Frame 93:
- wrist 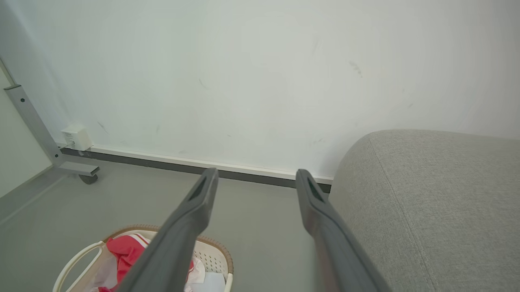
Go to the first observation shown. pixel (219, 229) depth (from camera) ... 60.5 centimeters
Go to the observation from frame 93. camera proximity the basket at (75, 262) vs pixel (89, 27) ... the basket at (75, 262)
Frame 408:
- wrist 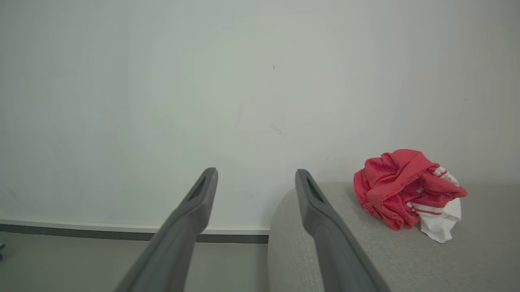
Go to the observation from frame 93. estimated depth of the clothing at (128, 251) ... 39.0 centimeters
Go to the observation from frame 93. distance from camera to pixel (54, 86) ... 71.2 centimeters
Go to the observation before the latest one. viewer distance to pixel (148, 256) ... 6.1 centimeters
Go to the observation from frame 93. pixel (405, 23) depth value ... 41.4 centimeters
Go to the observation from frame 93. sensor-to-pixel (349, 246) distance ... 6.4 centimeters
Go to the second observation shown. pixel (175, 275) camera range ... 6.2 centimeters
